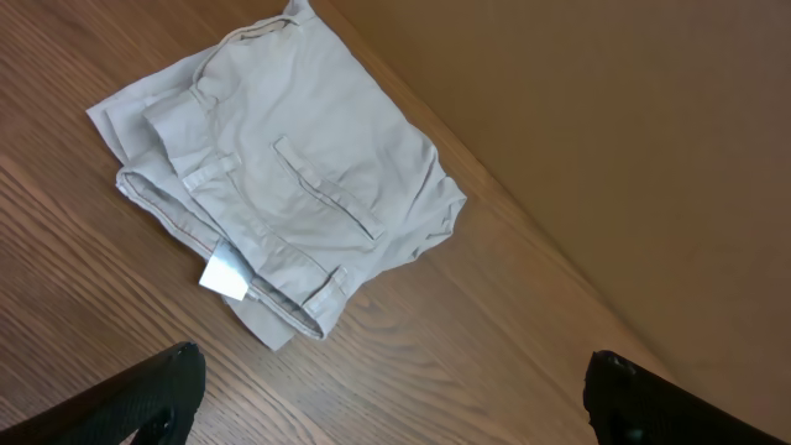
Right or left: which way to slide the gripper toward the white label? Left.
How far must the jaws travel forward to reach the level of the white label? [mm] Roughly is fine. About 200 millimeters.
Which way, and how far, should the hand shift sideways to be centered on the khaki shorts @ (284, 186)? [mm] Roughly is fine. Left 105 millimeters.
how far do I still have to push forward to be even with the khaki shorts
[mm] Roughly is fine. About 282 millimeters.
